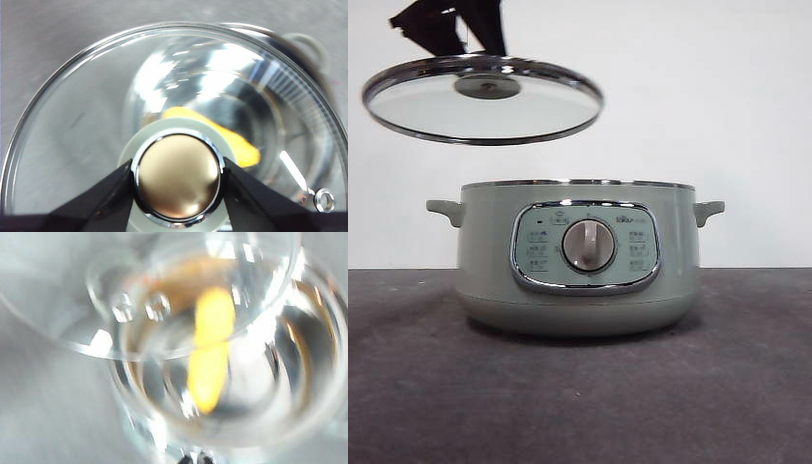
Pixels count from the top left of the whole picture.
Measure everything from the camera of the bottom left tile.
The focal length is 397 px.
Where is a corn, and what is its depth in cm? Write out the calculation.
Position in the image: (211, 350)
Edge pixels: (201, 413), (218, 286)
Apparent size = √((218 − 201)² + (413 − 286)²) = 128 px
Actual size ≈ 14.1 cm
Depth = focal length × actual size / apparent size = 397 × 14.1 / 128 = 43.7 cm
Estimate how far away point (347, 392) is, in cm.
35.6
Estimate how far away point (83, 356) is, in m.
0.493
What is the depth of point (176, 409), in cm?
42.4
